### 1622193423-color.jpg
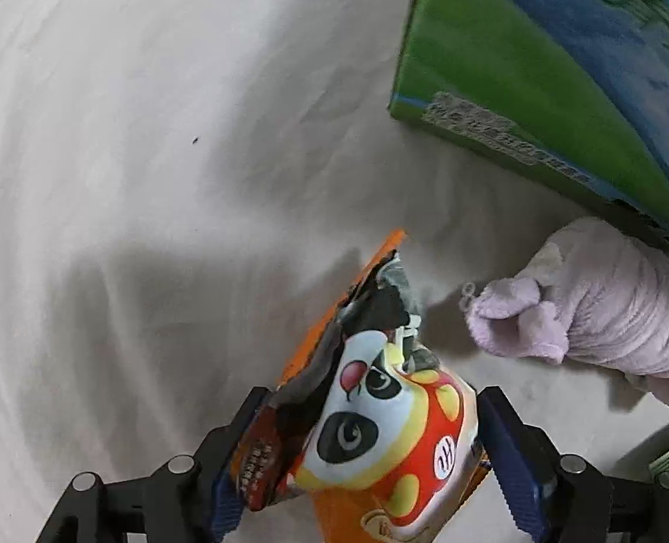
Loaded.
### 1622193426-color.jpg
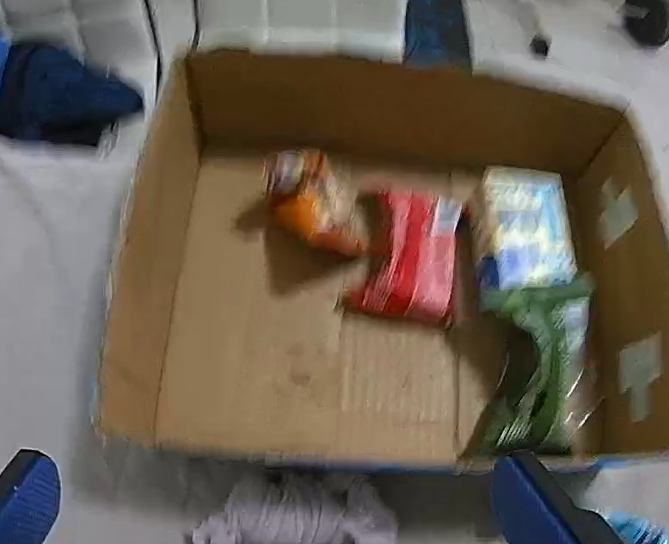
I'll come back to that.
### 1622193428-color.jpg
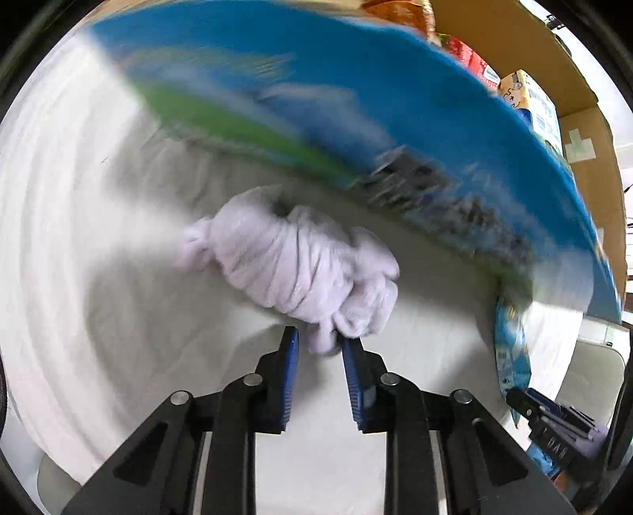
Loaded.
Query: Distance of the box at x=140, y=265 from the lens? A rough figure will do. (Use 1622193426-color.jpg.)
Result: 24 centimetres
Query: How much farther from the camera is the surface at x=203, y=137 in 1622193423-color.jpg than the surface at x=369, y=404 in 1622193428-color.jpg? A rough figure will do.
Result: 22 centimetres
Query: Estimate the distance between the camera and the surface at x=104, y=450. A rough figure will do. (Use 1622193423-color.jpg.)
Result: 30 centimetres
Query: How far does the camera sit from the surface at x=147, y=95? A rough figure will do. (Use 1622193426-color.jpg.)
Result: 72 centimetres
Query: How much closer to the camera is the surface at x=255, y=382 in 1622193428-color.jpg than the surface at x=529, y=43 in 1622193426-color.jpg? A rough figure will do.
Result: 128 centimetres
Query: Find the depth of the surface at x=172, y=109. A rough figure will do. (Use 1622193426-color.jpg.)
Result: 27 centimetres
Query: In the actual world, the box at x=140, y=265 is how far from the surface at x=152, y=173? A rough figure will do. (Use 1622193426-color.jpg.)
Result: 5 centimetres
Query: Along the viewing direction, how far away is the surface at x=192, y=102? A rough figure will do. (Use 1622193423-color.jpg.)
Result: 29 centimetres
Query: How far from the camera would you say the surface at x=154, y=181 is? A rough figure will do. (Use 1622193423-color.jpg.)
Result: 29 centimetres
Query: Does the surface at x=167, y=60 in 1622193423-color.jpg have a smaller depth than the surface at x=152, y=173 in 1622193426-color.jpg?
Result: no
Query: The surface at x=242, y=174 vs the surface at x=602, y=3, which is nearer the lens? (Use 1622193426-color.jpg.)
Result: the surface at x=242, y=174
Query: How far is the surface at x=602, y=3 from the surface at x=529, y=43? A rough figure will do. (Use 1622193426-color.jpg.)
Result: 55 centimetres
